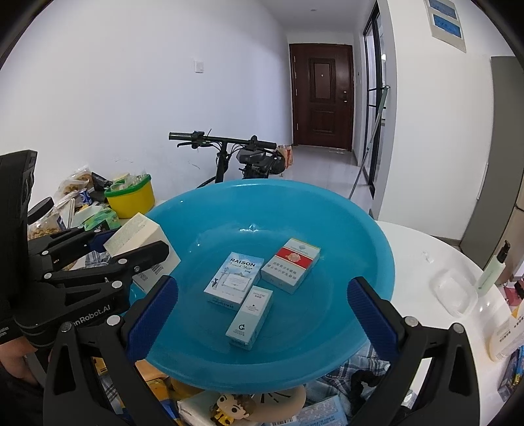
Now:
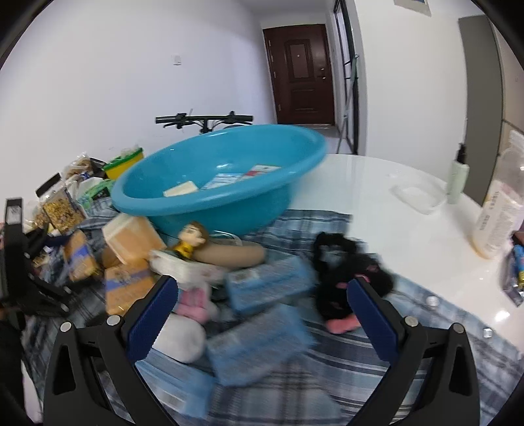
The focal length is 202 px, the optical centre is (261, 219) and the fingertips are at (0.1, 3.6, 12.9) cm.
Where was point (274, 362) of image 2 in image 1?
out of view
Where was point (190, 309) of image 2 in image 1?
out of view
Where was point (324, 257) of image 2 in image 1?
[363, 393]
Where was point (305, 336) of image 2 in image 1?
out of view
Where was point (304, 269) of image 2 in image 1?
[343, 409]
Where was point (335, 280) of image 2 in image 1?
out of view
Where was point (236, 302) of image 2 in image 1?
out of view
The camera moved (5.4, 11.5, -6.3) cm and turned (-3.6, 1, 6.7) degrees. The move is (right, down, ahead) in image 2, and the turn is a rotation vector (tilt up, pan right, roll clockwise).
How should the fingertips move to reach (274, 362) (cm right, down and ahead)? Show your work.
In image 1: out of view, so can't triangulate
Depth ≈ 11.3 cm
Right of the camera ≈ 0.9 cm
Down from the camera ≈ 9.8 cm
Offset = (right, down, depth) − fingertips = (0.9, 9.8, 11.3) − (0.1, 3.6, 12.9) = (0.8, 6.2, -1.6) cm
Is that point where the fingertips would close? no
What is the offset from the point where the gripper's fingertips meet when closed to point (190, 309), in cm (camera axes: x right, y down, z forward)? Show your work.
In image 1: out of view, so can't triangulate
Depth ≈ 15.4 cm
Right of the camera ≈ -6.1 cm
Down from the camera ≈ 7.8 cm
Offset = (right, down, depth) − fingertips = (-6.1, 7.8, 15.4) − (0.1, 3.6, 12.9) = (-6.2, 4.2, 2.5) cm
Is that point where the fingertips would close? no
